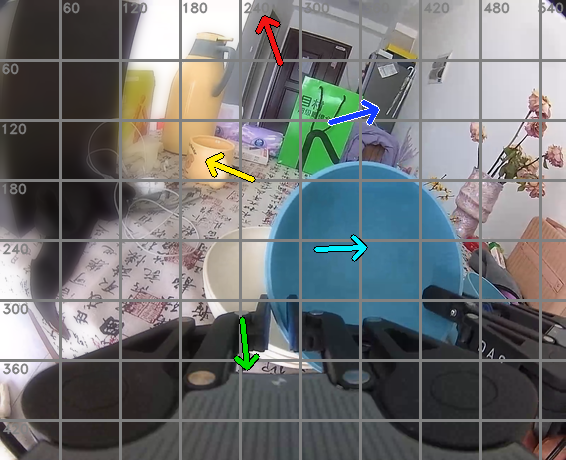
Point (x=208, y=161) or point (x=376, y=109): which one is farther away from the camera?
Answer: The more distant is point (x=376, y=109).
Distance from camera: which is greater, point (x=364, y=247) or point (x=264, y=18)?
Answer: It's point (x=264, y=18).
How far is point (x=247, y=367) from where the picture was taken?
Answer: Approximately 0.7 feet.
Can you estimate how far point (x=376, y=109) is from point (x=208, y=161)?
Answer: approx 10.1 feet
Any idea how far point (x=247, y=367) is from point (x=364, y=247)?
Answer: It comes to 0.5 feet.
